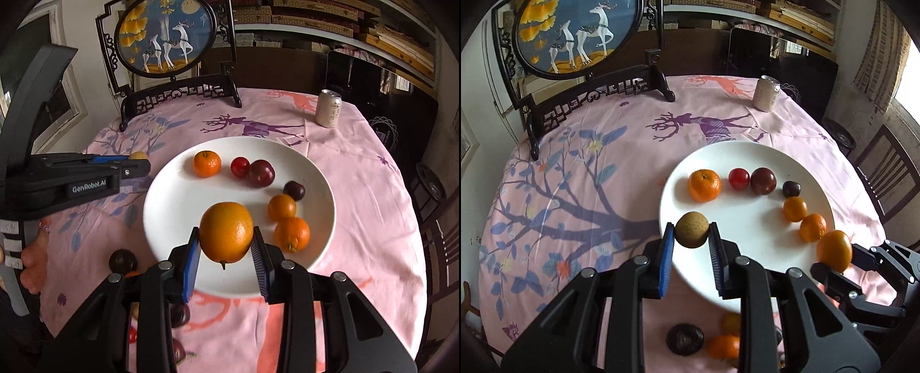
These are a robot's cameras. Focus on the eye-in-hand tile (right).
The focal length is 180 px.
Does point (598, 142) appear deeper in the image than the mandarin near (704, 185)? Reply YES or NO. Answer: YES.
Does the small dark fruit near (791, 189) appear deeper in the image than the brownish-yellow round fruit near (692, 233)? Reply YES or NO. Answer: YES.
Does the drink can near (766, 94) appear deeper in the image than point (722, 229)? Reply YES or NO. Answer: YES.
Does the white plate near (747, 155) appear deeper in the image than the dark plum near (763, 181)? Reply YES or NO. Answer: YES.
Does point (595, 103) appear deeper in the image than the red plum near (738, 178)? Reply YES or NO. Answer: YES.
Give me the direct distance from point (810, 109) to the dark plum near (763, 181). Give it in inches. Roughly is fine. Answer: Close to 57 in.
